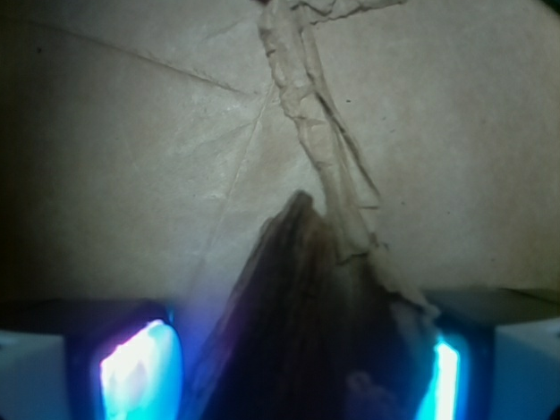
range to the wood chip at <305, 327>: 58 millimeters
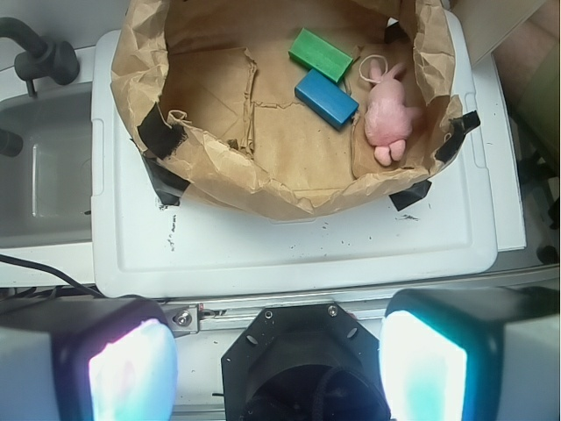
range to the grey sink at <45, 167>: 326 millimeters
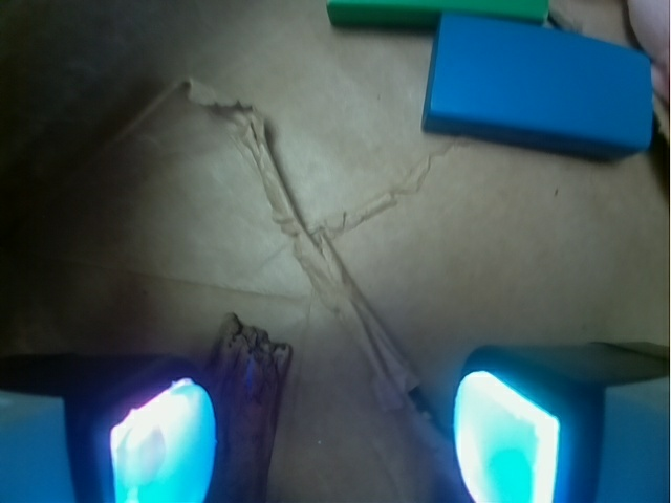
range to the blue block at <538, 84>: 87 millimeters
